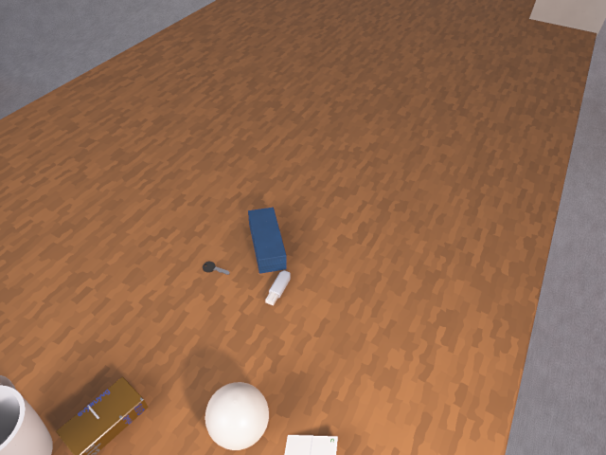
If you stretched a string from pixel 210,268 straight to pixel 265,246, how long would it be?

8.6 centimetres

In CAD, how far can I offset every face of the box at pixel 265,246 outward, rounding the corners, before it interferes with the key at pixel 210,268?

4.1 centimetres

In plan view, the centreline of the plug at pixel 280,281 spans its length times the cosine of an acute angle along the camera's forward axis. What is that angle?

22 deg

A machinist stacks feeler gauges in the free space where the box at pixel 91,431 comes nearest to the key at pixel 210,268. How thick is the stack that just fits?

18.3 centimetres

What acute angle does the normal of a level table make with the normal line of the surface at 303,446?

20 deg

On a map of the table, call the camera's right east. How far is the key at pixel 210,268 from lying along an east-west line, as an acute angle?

30 deg

